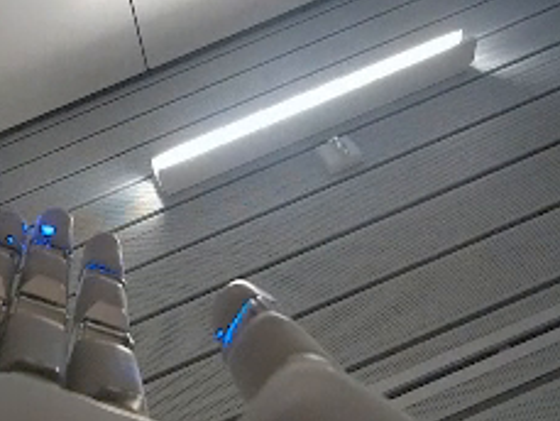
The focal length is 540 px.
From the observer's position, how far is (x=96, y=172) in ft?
6.86

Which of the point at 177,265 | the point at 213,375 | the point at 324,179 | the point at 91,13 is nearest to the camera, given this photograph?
the point at 213,375

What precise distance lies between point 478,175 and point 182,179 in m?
0.94

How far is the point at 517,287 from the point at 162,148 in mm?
1261

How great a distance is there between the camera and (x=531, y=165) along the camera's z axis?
1944 mm

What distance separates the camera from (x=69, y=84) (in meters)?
2.36

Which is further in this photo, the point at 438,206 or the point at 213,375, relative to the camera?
the point at 438,206

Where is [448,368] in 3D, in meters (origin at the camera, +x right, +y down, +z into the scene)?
(0.397, 0.370, 1.499)

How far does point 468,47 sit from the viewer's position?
2221mm

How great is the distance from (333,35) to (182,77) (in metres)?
0.67

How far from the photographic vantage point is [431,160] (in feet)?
6.52

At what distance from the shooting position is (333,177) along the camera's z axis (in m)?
1.97

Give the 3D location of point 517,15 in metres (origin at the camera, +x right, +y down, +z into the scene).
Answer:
(0.864, -0.688, 2.484)

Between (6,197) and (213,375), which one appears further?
(6,197)

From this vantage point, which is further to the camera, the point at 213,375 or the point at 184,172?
the point at 184,172

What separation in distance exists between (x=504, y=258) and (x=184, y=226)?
0.94m

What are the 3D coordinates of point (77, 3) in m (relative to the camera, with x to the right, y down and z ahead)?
(-0.853, -0.809, 2.191)

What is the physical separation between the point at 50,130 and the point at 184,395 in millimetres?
1402

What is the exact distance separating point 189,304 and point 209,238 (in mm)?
253

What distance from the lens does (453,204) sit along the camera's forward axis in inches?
73.01

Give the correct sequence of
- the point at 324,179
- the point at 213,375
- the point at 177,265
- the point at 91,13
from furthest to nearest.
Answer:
1. the point at 91,13
2. the point at 324,179
3. the point at 177,265
4. the point at 213,375

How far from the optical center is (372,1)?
2673 millimetres

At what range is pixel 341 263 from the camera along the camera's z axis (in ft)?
5.65
